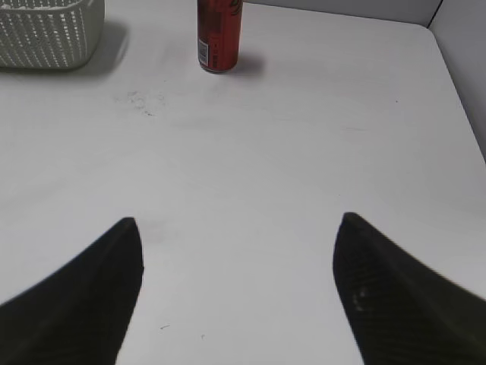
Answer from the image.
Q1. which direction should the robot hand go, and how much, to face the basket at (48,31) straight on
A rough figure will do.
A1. The move is 21 cm to the left and 4 cm up.

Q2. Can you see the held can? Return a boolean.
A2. False

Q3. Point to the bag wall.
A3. This photo doesn't show any bag wall.

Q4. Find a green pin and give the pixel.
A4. I don't see the green pin anywhere in the frame.

